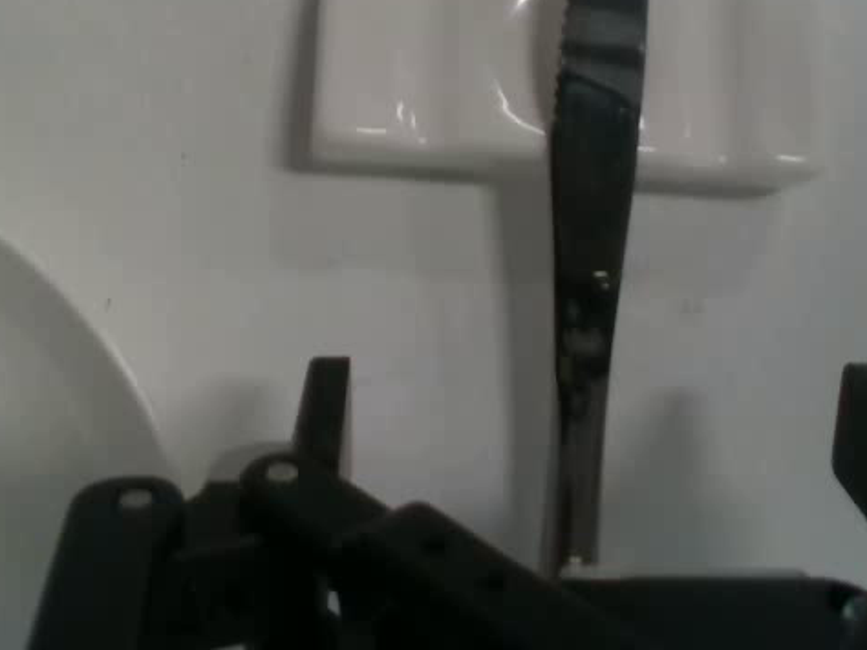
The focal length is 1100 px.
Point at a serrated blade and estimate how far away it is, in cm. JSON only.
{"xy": [602, 35], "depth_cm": 22.5}
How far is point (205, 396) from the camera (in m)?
0.232
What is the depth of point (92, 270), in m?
0.231
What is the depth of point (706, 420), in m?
0.242
